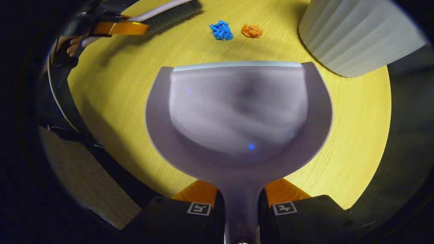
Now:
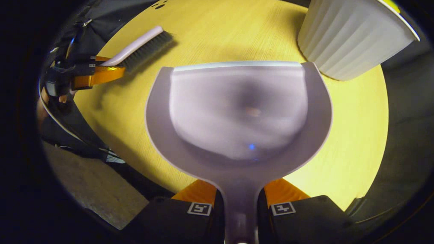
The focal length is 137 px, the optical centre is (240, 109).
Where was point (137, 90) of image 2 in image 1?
[132, 70]
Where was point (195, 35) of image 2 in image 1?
[194, 19]
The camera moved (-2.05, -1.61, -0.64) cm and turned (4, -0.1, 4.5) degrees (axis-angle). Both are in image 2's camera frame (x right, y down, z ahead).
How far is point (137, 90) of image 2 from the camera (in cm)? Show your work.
Same point in image 1: (132, 70)
Lens distortion: too large to triangulate
Depth by eye ≈ 22.5 cm
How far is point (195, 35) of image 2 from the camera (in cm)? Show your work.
Same point in image 1: (194, 19)
Lens distortion: too large to triangulate
Depth by eye ≈ 26.5 cm
